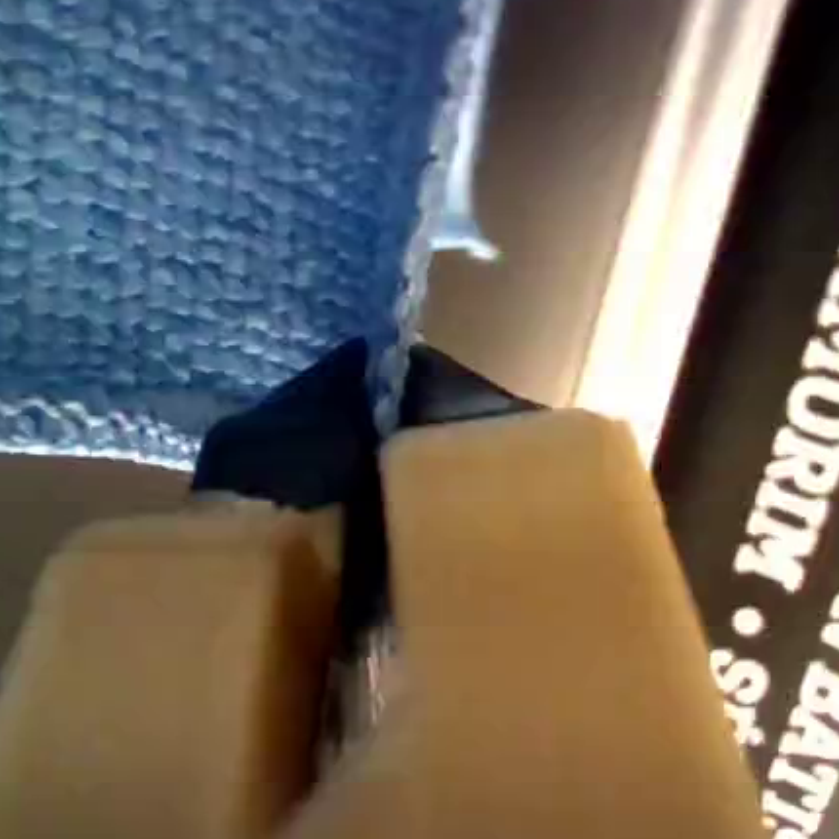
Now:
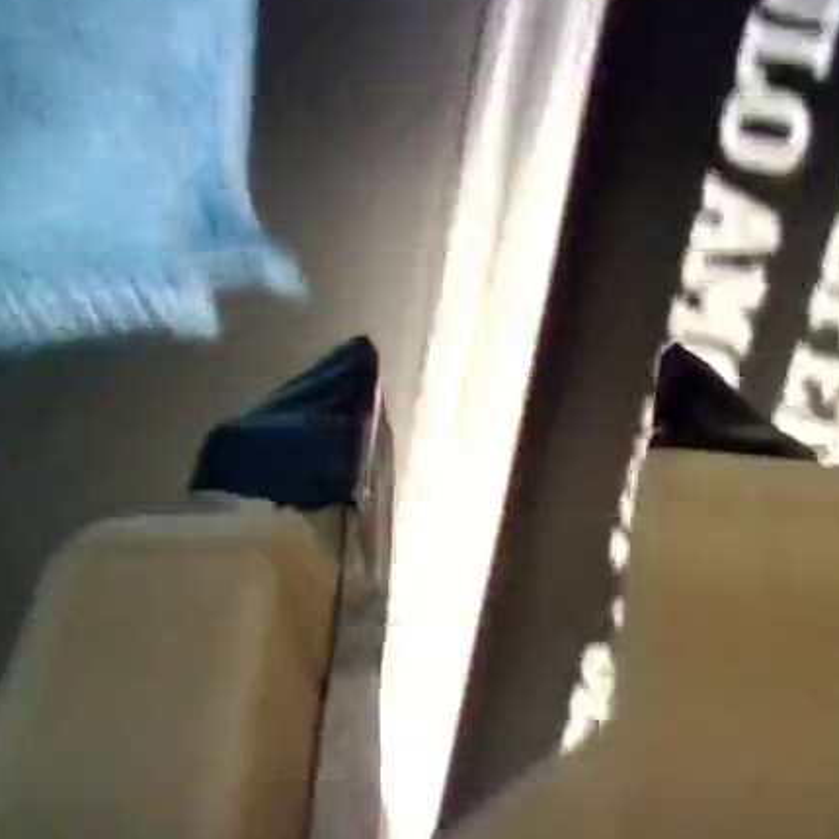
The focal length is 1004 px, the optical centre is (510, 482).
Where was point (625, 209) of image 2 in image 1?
[772, 253]
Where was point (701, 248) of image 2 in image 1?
[836, 293]
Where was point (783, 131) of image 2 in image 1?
out of view
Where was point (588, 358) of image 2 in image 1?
[729, 379]
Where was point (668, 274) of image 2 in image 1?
[805, 312]
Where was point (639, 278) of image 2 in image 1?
[779, 313]
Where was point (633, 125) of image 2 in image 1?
[785, 183]
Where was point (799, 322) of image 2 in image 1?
out of view
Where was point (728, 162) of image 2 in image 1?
out of view
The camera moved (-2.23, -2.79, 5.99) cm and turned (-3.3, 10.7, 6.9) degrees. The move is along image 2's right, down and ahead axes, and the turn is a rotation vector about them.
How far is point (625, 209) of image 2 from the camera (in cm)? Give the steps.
Same point in image 1: (772, 253)
Lens distortion: small
Corrected for the turn = (772, 253) rotated by (3.3, -10.7, -6.9) degrees = (550, 180)
Parallax in x = 550 − 625 = -75 px
Pixels from centre = 550 − 510 = 40 px
Depth = (focal length × move right − pixels from centre × move ahead) ÷ parallax = (1004 × (-2.23) − 40 × 5.99) ÷ (-75) = (-2238.92 − 239.6) ÷ (-75) = -2478.52 ÷ (-75) = 33.0 cm
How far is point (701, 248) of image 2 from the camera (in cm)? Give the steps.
Same point in image 1: (836, 293)
Lens distortion: small
Corrected for the turn = (836, 293) rotated by (3.3, -10.7, -6.9) degrees = (614, 215)
Parallax in x = 614 − 701 = -87 px
Pixels from centre = 614 − 510 = 104 px
Depth = (focal length × move right − pixels from centre × move ahead) ÷ parallax = (1004 × (-2.23) − 104 × 5.99) ÷ (-87) = (-2238.92 − 622.96) ÷ (-87) = -2861.88 ÷ (-87) = 32.9 cm
